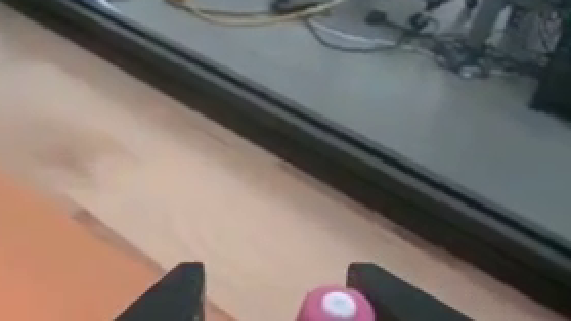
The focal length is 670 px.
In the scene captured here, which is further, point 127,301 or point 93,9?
point 93,9

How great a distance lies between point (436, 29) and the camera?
2914 millimetres

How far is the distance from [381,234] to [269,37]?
239.0 centimetres

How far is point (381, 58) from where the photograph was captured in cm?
266.4

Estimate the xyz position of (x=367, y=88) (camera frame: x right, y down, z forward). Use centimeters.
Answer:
(28.2, -25.3, 241.4)

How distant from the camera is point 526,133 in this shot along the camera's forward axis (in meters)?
2.362

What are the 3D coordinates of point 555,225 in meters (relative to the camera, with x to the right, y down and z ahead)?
(0.736, 0.181, 1.918)

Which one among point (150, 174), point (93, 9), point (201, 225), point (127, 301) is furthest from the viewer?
point (93, 9)

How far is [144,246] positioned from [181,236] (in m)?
0.016

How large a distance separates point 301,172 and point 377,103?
6.765 ft

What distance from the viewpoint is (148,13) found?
257.2 centimetres

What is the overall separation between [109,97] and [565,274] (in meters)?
0.217

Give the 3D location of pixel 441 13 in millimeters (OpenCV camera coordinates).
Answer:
(675, -650, 3038)

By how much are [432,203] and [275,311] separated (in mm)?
90

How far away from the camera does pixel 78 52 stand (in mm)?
361

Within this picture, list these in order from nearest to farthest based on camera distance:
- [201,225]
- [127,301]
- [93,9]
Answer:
[127,301], [201,225], [93,9]

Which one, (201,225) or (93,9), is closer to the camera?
(201,225)

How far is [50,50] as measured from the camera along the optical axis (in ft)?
1.170

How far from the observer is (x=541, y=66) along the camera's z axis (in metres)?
2.650

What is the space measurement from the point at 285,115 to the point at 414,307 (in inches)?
9.12

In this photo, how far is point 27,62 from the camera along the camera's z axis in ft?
1.117

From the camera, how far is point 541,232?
275 mm
